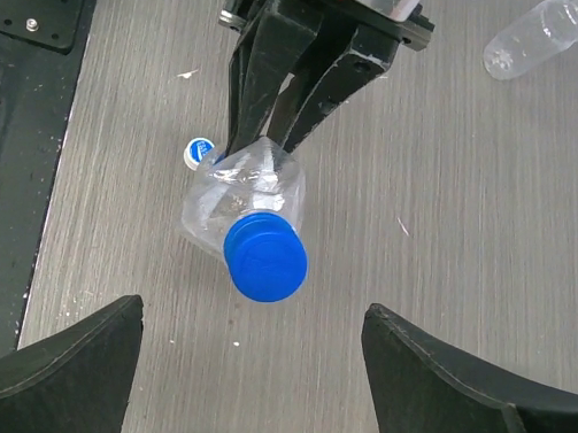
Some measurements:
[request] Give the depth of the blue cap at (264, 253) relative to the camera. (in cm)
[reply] Somewhere near 16.3 cm.
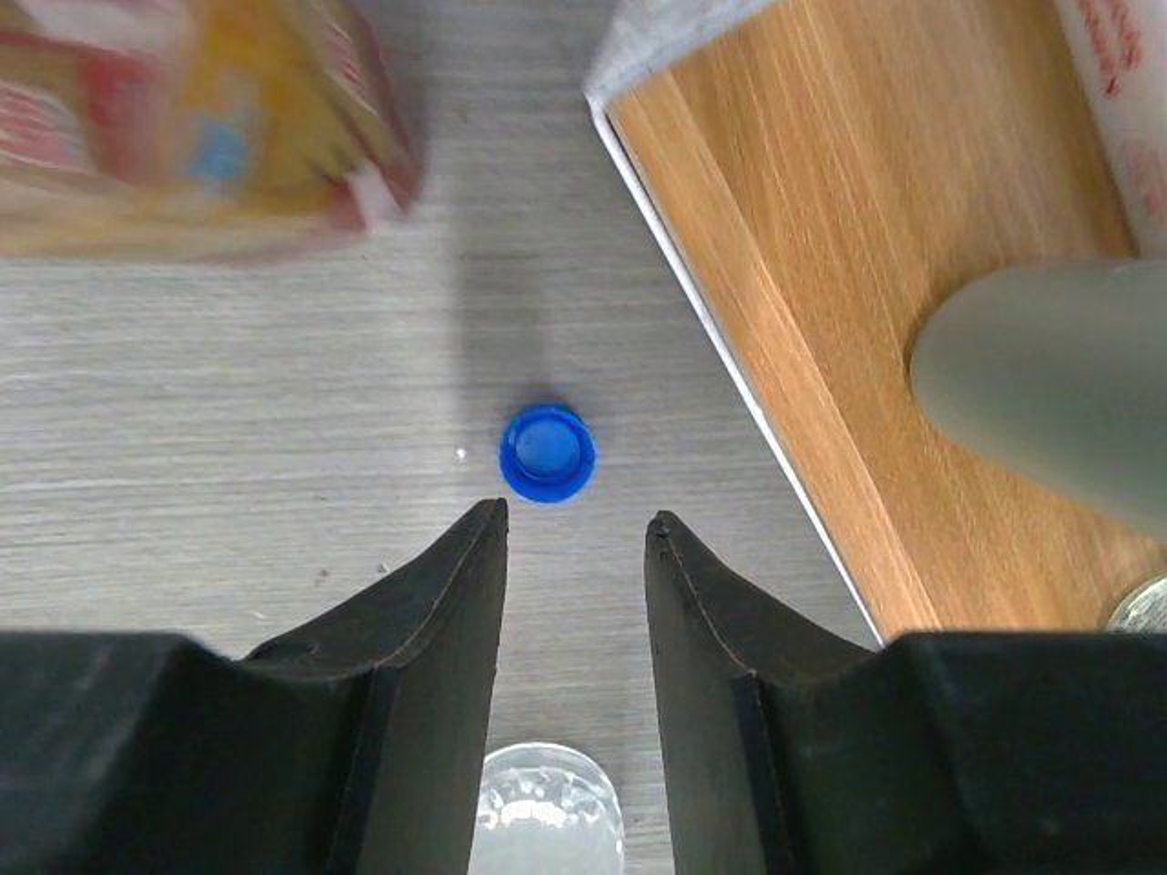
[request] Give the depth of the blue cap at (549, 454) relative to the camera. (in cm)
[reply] Somewhere near 23.0 cm.
